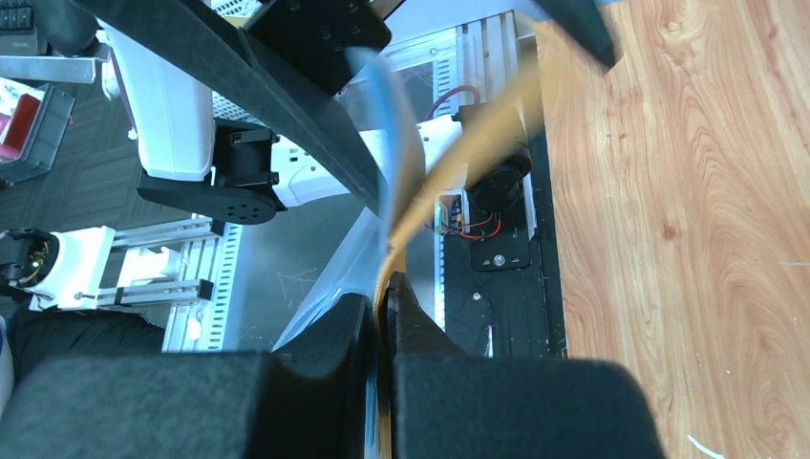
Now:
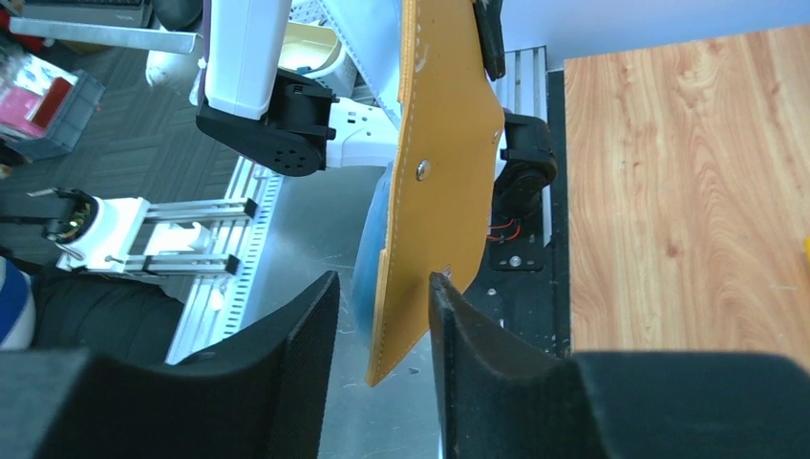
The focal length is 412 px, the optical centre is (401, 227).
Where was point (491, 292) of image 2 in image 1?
[476, 296]
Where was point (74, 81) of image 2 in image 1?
[41, 97]
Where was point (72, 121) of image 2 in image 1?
[45, 139]
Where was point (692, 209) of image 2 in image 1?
[688, 183]
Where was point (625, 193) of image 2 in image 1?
[612, 171]
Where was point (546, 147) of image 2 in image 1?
[516, 137]
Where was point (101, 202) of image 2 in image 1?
[62, 237]
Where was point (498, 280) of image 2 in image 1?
[482, 283]
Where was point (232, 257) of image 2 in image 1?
[204, 282]
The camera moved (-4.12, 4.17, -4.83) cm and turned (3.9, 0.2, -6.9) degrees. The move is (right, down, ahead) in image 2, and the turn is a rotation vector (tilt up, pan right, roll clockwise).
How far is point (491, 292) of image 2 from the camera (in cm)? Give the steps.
In image 1: (476, 296)
Lens distortion: small
With the camera's turn undone = (476, 296) rotated by (-3.9, -0.2, 6.9) degrees = (465, 334)
Parallax in y = 334 − 292 = 42 px
Pixels from centre = 334 − 227 = 107 px
Depth = (focal length × move down − pixels from centre × move ahead) ÷ parallax = (412 × 4.17 − 107 × (-4.83)) ÷ 42 = (1718.04 − (-516.81)) ÷ 42 = 2234.85 ÷ 42 = 53.2 cm
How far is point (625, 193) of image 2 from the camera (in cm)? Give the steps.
In image 1: (612, 171)
Lens distortion: small
With the camera's turn undone = (612, 171) rotated by (-3.9, -0.2, 6.9) degrees = (613, 225)
Parallax in y = 225 − 193 = 32 px
Pixels from centre = 225 − 227 = -2 px
Depth = (focal length × move down − pixels from centre × move ahead) ÷ parallax = (412 × 4.17 − (-2) × (-4.83)) ÷ 32 = (1718.04 − 9.66) ÷ 32 = 1708.38 ÷ 32 = 53.4 cm
